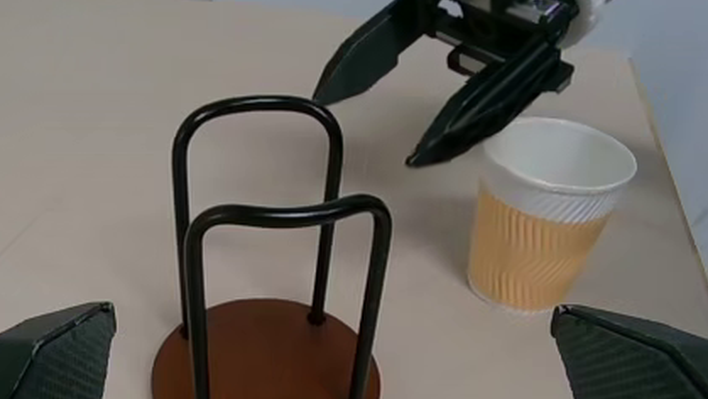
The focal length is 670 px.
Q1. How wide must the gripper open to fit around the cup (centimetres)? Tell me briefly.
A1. roughly 6.1 cm

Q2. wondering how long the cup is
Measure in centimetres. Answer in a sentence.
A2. My estimate is 9.9 cm.

